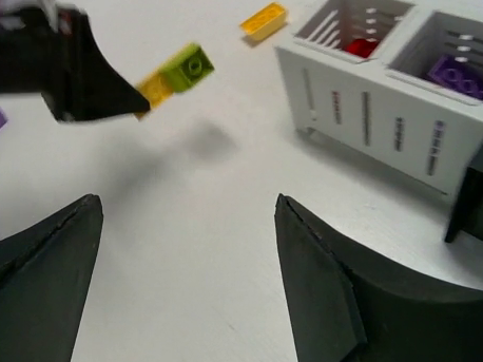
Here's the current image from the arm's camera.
(1) To make the yellow lego near (267, 20)'s bounding box enclose the lime green brick near (190, 67) as well, do you extend it on the right or left side?
[A] right [B] left
Solution: [B] left
(2) Which side edge of the image is the lime green brick near (190, 67) not nearer to than the yellow lego near (267, 20), right or left?
[A] left [B] right
Solution: [B] right
